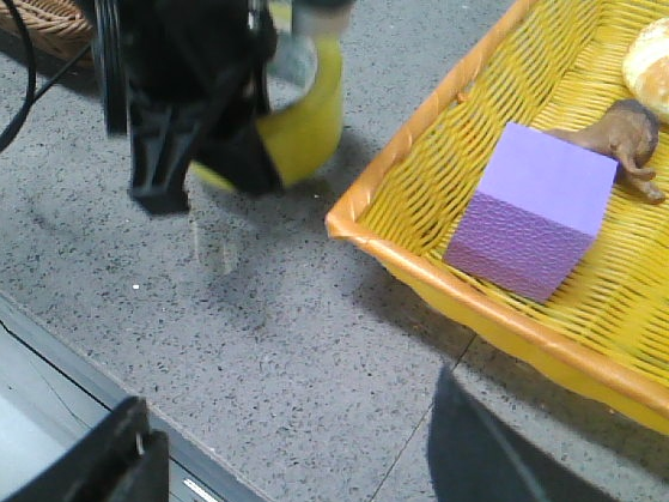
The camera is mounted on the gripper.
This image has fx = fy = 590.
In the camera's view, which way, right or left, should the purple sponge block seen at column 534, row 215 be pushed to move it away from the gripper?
right
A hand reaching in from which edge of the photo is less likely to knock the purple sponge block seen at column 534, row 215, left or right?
left
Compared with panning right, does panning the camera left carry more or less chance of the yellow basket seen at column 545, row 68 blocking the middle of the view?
less
